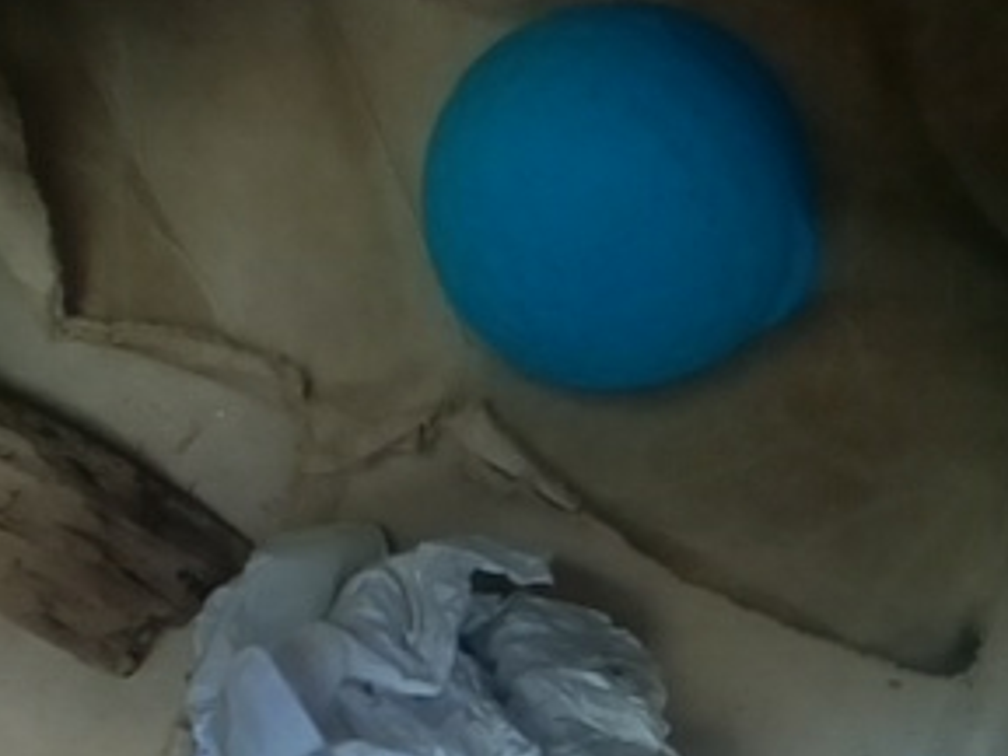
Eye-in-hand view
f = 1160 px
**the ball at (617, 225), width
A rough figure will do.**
about 39 mm

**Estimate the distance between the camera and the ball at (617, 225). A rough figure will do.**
about 112 mm

